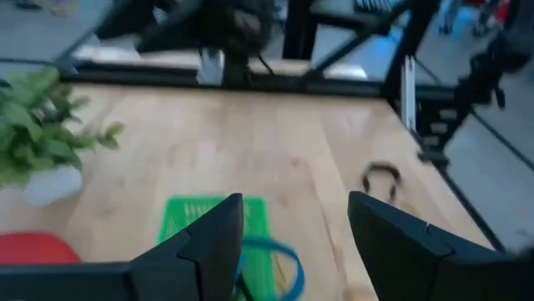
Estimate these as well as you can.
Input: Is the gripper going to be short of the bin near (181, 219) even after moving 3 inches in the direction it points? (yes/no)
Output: Yes
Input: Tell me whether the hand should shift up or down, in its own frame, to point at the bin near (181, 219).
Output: Down
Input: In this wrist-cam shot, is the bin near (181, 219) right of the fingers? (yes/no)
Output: No
